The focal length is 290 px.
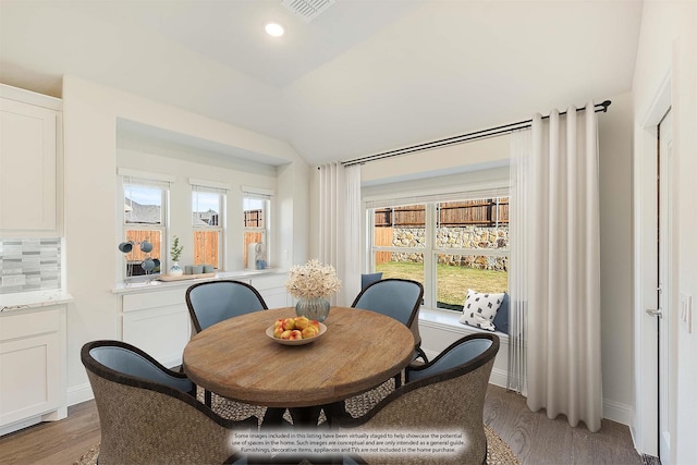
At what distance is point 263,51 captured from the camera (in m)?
2.56

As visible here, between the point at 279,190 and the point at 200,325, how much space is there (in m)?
2.56

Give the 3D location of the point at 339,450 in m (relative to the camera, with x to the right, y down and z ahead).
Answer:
(-0.03, 0.81, 1.09)

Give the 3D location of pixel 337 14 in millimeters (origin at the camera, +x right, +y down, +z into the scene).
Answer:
(-84, -1602, 2162)

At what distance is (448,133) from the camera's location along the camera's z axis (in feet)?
9.46

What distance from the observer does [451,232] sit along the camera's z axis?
339 centimetres

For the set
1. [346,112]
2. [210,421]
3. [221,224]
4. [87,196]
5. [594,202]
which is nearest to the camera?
[210,421]

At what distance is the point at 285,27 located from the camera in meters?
2.29

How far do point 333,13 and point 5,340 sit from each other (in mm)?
3137

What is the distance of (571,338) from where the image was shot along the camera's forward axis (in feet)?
6.95

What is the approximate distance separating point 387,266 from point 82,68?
142 inches

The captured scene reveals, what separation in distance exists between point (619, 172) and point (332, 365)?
2389mm

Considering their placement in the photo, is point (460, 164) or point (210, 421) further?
point (460, 164)

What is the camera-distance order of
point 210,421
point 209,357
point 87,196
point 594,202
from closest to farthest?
point 210,421 < point 209,357 < point 594,202 < point 87,196

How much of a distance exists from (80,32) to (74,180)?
1.11 metres

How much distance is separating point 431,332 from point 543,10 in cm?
279

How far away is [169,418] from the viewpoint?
99 cm

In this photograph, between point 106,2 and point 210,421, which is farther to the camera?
point 106,2

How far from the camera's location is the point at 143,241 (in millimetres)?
3275

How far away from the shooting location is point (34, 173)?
2246 millimetres

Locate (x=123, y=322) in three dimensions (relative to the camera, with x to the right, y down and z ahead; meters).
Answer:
(-2.00, 0.81, 2.62)

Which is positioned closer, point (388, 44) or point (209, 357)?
point (209, 357)

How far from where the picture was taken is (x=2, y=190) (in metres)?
2.12
